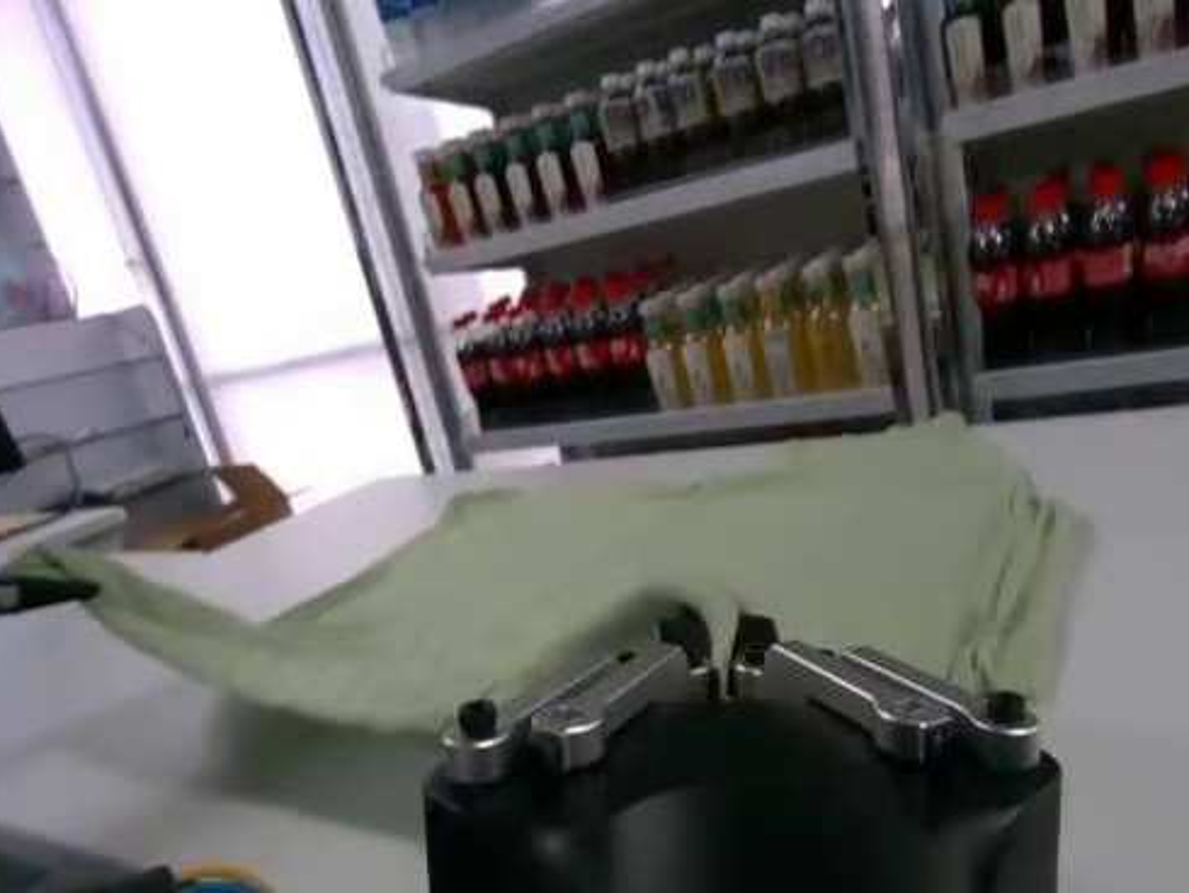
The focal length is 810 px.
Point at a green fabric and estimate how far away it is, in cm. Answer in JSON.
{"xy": [899, 547], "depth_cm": 51.8}
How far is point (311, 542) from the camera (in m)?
0.866
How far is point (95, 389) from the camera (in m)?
2.927
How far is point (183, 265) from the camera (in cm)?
284.1
